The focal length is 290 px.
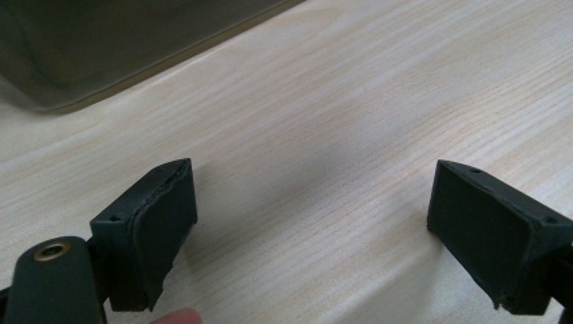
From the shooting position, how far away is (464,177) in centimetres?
7.8

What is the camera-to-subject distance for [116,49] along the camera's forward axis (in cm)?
11.9

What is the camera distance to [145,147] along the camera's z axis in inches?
4.75

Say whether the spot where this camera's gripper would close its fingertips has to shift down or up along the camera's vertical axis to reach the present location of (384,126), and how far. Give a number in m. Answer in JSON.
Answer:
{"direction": "up", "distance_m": 0.023}

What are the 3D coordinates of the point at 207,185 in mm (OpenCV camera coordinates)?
(-31, 9, 113)

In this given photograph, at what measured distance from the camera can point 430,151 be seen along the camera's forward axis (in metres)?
0.12

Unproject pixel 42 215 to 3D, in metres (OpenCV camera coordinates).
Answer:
(-0.090, 0.020, 0.108)

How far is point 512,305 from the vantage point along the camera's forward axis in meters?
0.07

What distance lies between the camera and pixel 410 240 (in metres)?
0.10

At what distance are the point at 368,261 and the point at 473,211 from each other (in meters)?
0.04

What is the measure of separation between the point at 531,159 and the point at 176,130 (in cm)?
14.6

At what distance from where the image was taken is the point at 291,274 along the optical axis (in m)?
0.10

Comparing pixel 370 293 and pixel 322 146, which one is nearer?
pixel 370 293

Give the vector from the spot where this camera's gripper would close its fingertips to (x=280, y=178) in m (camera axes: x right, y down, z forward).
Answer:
(-0.012, -0.001, 0.001)

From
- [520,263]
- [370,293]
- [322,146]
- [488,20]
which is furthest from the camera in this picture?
[488,20]

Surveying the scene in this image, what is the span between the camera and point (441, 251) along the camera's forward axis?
10.1cm

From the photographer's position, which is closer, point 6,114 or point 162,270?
point 162,270

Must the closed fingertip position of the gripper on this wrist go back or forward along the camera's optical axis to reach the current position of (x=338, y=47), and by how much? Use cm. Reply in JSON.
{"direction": "forward", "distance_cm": 3.2}

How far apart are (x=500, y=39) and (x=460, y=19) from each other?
23 millimetres

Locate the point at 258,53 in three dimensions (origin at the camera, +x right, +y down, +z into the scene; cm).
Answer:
(-1.4, -5.4, 14.5)

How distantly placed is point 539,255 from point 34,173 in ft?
0.53

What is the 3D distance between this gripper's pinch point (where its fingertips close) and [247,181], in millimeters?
25

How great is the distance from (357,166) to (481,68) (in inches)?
3.28

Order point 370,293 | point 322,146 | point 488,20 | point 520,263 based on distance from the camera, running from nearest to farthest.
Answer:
1. point 520,263
2. point 370,293
3. point 322,146
4. point 488,20

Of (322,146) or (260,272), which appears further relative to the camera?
(322,146)

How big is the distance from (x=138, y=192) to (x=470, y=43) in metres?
0.16

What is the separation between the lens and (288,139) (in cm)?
12.2
